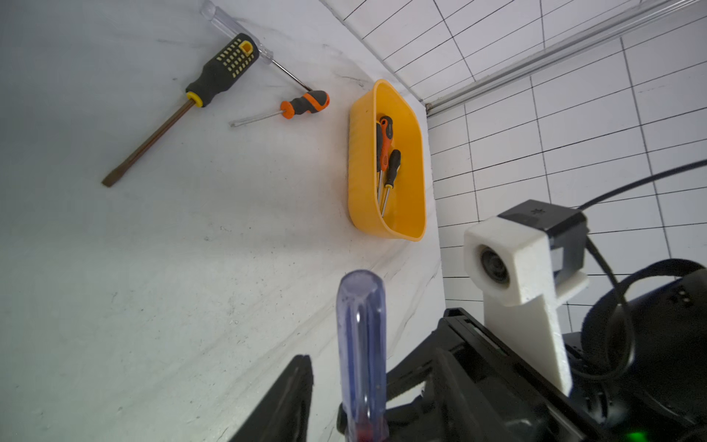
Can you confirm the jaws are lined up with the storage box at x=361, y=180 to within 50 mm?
Yes

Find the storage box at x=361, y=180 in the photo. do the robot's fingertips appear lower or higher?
Lower

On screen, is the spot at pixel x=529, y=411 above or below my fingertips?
Below

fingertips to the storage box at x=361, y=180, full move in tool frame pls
Left by 2 mm / down by 26 mm / forward by 286 mm

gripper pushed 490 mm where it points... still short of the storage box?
No

